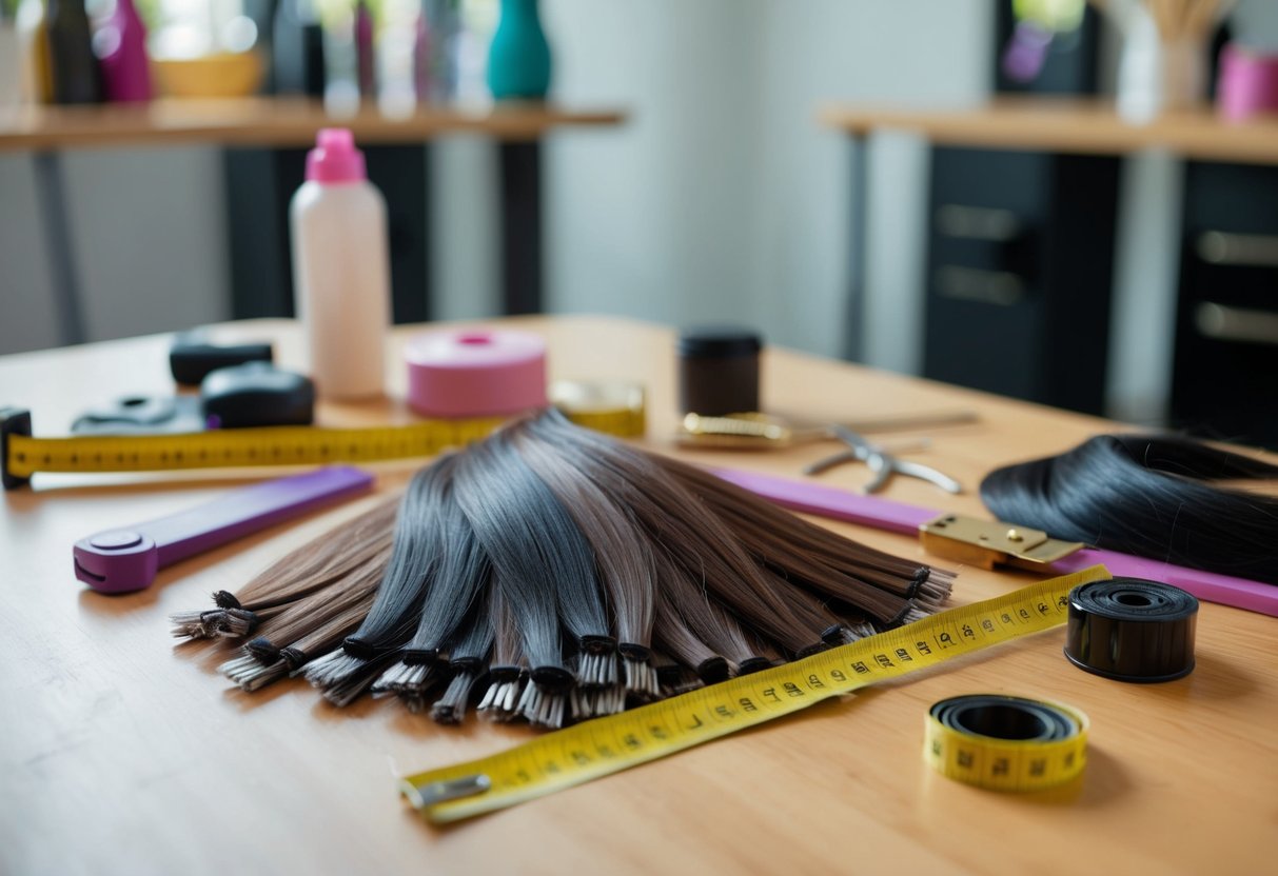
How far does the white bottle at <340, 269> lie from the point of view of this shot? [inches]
44.6 inches
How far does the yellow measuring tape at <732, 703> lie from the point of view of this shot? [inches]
27.7 inches
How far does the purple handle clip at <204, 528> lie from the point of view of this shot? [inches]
34.0 inches
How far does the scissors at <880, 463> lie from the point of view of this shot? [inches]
38.4 inches
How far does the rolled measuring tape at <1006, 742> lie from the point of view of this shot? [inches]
26.0 inches
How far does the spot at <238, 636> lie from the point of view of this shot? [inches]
30.0 inches
